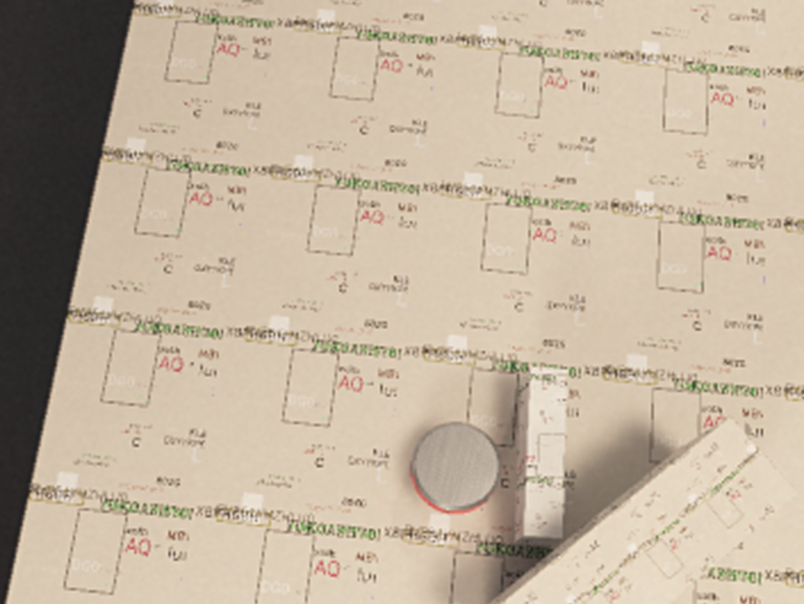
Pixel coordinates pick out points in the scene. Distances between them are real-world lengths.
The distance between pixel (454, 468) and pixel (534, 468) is 7.8 cm.
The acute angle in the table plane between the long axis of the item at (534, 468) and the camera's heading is 2 deg.
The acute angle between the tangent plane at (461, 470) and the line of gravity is 90 deg.
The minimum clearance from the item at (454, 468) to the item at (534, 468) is 1.8 cm.
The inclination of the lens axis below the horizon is 71 deg.
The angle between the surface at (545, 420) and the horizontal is 0 deg.
